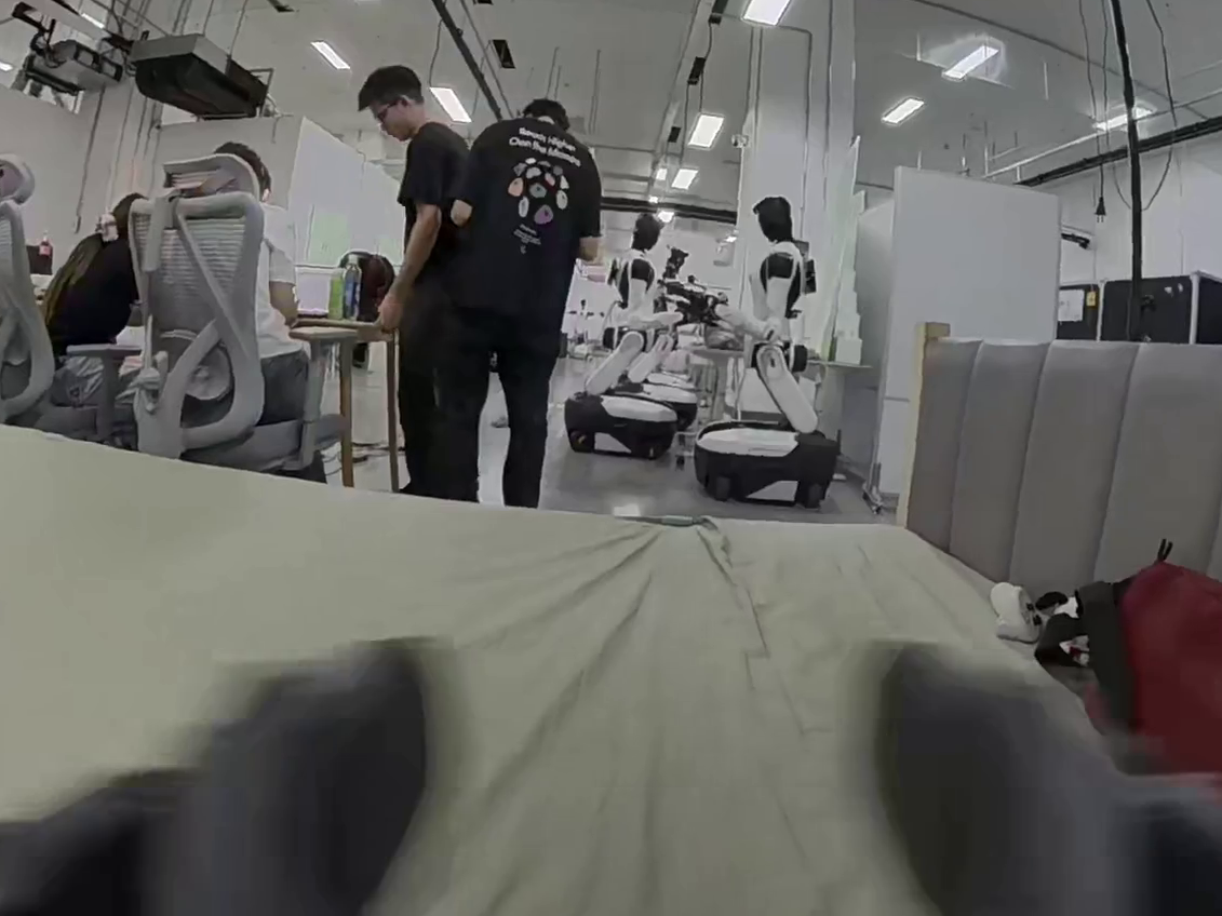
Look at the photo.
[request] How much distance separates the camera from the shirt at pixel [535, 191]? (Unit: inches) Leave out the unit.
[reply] 70.4
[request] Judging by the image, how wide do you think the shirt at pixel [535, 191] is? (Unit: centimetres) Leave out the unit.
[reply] 39.2
